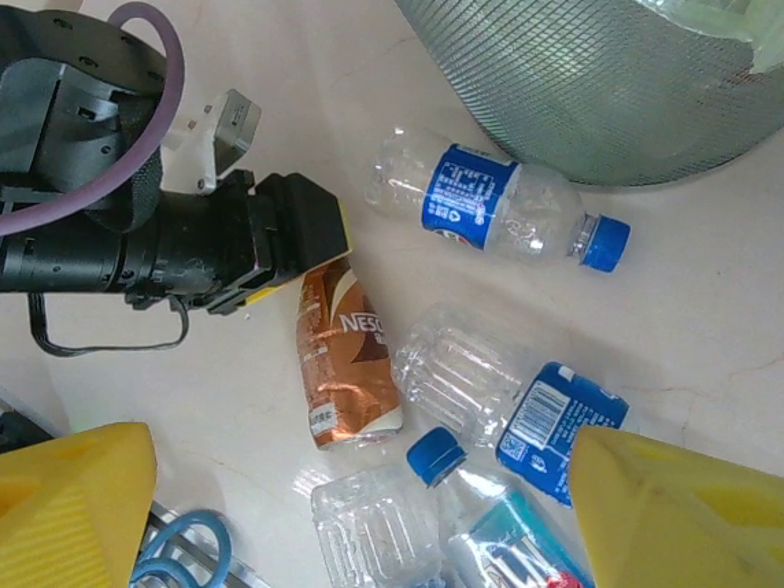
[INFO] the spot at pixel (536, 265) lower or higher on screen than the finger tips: higher
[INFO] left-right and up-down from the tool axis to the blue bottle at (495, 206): 7.6cm right, 3.8cm down
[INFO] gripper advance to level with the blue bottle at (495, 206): 21.7cm
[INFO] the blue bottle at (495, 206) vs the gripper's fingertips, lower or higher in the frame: higher
